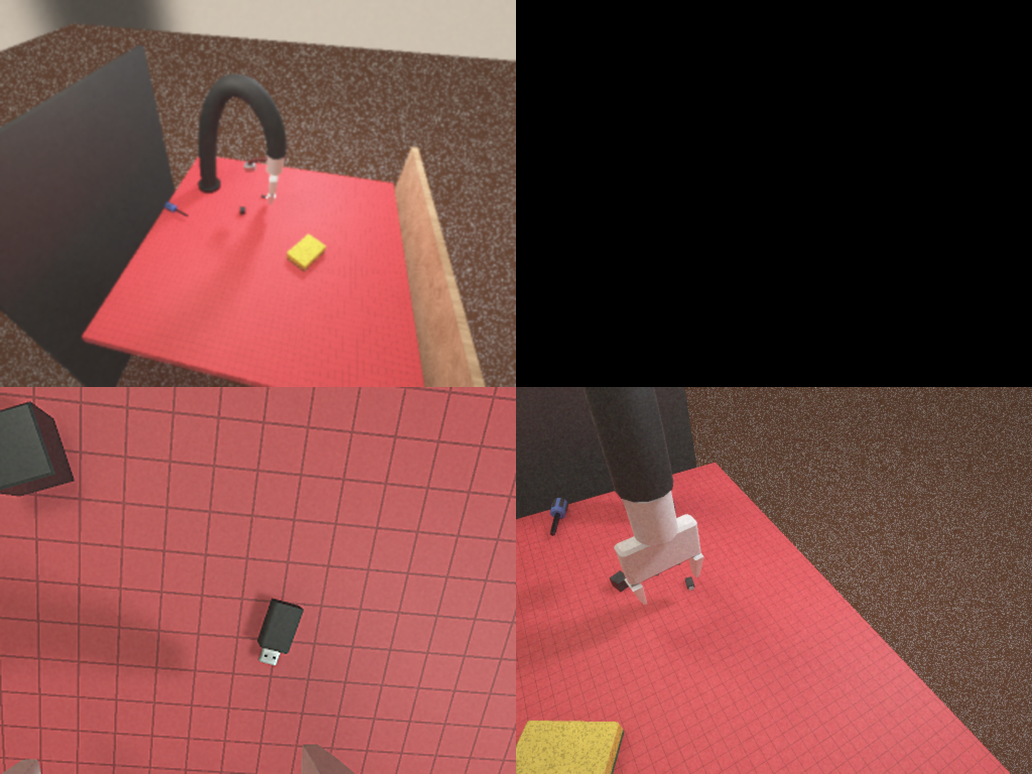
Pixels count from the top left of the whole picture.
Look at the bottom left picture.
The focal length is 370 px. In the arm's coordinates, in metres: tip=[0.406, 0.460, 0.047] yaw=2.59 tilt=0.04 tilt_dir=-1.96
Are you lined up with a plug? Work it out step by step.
Plug: pixel (279, 630)
Going straight down, the gripper lands at: (178, 695)
Error right in the picture ≈ 0.043 m
Error up in the picture ≈ 0.030 m
Picture right, in the arm's axes = (cos(yaw), sin(yaw)) = (cos(2.59), sin(2.59)) = (-0.852, 0.524)
Picture up, in the arm's axes = (-sin(yaw), cos(yaw)) = (-0.524, -0.852)
Move = error right × picture right + error up × picture up = 0.043 × (-0.852, 0.524) + 0.030 × (-0.524, -0.852) = (-0.052, -0.003) m
New position = tip + move = (0.406, 0.460) + (-0.052, -0.003) = (0.354, 0.457) m
Distance to move = √((-0.052)² + (-0.003)²) = 0.052 m
Lined up (within 0.02 m)? 0.052 ≥ 0.02, so no
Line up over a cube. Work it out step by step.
Cube: pixel (20, 449)
Going straight down, the gripper lands at: (178, 695)
Error right in the picture ≈ -0.044 m
Error up in the picture ≈ 0.098 m
Picture right, in the arm's axes = (cos(yaw), sin(yaw)) = (cos(2.59), sin(2.59)) = (-0.852, 0.524)
Picture up, in the arm's axes = (-sin(yaw), cos(yaw)) = (-0.524, -0.852)
Move = error right × picture right + error up × picture up = -0.044 × (-0.852, 0.524) + 0.098 × (-0.524, -0.852) = (-0.014, -0.107) m
New position = tip + move = (0.406, 0.460) + (-0.014, -0.107) = (0.392, 0.353) m
Distance to move = √((-0.014)² + (-0.107)²) = 0.108 m
Lined up to begin with (within 0.02 m)? 0.108 ≥ 0.02, so no
